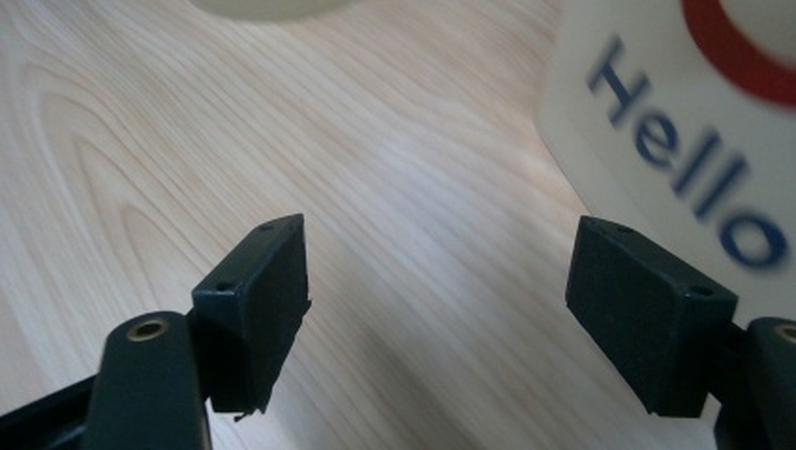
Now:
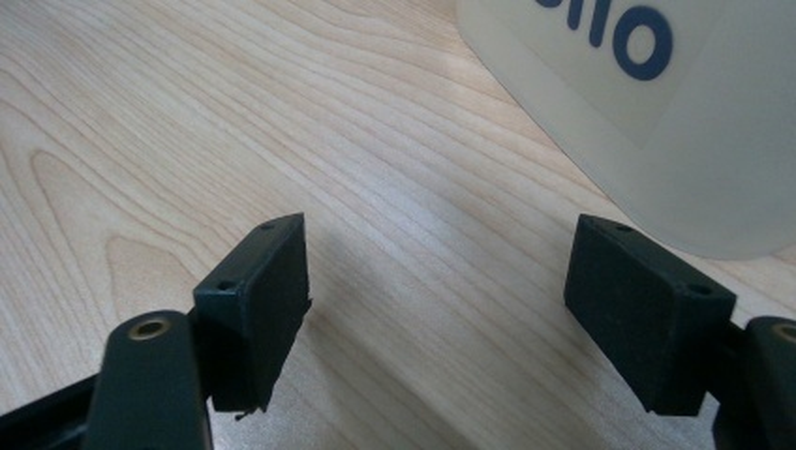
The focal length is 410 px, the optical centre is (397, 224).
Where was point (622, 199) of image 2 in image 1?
hidden
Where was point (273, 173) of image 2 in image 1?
[356, 262]
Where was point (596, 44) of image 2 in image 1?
[698, 215]
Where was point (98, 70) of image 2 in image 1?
[183, 122]
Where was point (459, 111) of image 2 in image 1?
[536, 218]
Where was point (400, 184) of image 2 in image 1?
[479, 292]
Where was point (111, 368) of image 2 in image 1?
on the gripper
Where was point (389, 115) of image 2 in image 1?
[468, 213]
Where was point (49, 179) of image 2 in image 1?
[139, 238]
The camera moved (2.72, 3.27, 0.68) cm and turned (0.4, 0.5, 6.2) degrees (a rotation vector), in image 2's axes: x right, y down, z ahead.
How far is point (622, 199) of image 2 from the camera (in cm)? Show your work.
Same point in image 1: hidden, so can't triangulate
Depth by eye ≈ 11.4 cm
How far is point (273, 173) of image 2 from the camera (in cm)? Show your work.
Same point in image 1: (356, 262)
Lens distortion: small
Without the rotation = (356, 262) rotated by (-0.4, -0.5, -6.2) degrees = (357, 269)
Parallax in y = 269 − 173 = 96 px
Pixels from centre = 269 − 224 = 45 px
Depth = (focal length × move down − pixels from centre × move ahead) ÷ parallax = (410 × 3.27 − 45 × 0.68) ÷ 96 = (1340.7 − 30.6) ÷ 96 = 1310.1 ÷ 96 = 13.6 cm
